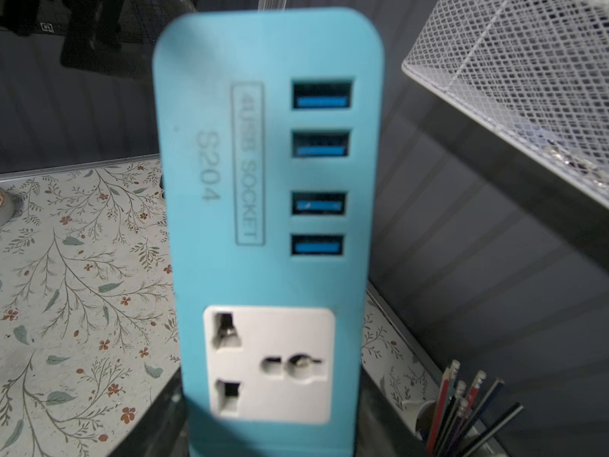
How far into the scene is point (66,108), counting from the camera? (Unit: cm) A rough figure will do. Approx. 46 centimetres
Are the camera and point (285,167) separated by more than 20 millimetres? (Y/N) Y
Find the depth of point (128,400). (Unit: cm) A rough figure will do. Approx. 31 centimetres
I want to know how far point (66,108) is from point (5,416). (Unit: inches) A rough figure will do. Approx. 19 inches
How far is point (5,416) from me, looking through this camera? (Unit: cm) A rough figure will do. Approx. 26 centimetres
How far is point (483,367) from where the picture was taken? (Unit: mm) Approx. 447 millimetres
